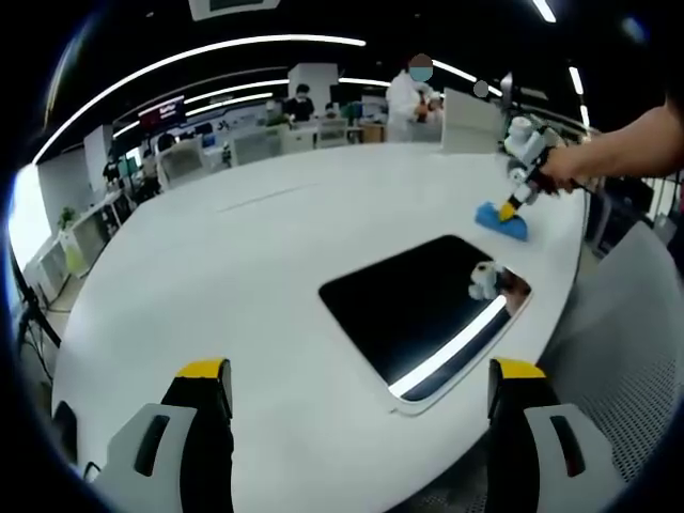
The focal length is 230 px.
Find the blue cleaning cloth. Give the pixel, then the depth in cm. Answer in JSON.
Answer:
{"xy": [513, 228], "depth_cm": 34.6}

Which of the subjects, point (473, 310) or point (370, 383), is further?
point (473, 310)

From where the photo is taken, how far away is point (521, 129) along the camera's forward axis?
0.25 meters

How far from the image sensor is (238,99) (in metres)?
3.58

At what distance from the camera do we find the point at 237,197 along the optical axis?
551 mm

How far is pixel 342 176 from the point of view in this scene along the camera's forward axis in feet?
2.08

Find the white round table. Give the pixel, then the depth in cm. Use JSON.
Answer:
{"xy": [246, 267], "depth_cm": 29.6}

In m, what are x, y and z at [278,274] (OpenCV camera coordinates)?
(-0.097, 0.017, 0.283)

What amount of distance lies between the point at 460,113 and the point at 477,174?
470mm

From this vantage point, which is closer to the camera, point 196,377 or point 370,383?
point 196,377

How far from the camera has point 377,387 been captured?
0.16 meters

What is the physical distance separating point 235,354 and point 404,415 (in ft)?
0.53

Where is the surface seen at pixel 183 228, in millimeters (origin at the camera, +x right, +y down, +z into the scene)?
(-402, -77, 422)

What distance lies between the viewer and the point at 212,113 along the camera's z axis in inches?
137.80

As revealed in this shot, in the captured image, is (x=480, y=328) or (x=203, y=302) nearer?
(x=480, y=328)

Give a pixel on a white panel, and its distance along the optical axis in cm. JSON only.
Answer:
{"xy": [470, 123], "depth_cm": 96.0}

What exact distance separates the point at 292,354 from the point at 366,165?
72.6 centimetres

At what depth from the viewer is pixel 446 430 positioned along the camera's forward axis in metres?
0.13

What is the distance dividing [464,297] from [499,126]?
1529 millimetres

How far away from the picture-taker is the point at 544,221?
0.42 m

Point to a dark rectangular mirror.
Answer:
(422, 310)
